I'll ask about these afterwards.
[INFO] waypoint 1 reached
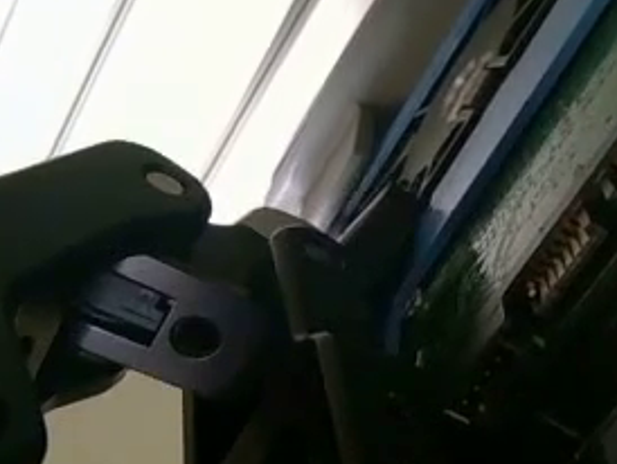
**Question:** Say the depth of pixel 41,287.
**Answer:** Maybe 0.093m.

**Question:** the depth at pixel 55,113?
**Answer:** Close to 0.267m.

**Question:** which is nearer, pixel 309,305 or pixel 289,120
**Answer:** Closer: pixel 309,305

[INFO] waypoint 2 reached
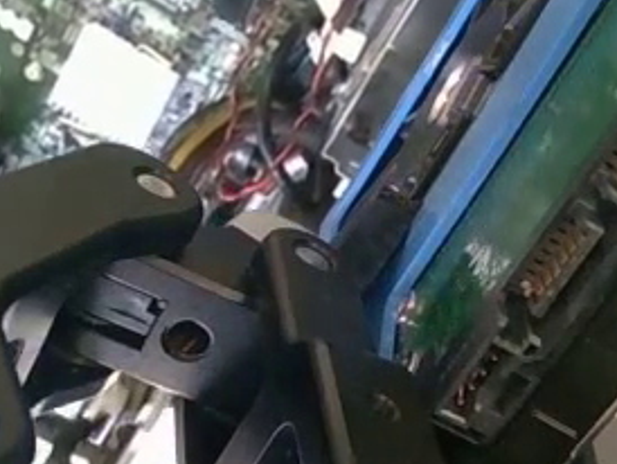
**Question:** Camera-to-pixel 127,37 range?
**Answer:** Roughly 0.423m from the viewpoint.

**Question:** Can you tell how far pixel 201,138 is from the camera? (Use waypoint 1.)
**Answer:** That's 0.264m.

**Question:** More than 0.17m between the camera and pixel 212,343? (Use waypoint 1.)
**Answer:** No.

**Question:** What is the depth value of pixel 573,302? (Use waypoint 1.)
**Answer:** Somewhere near 0.104m.

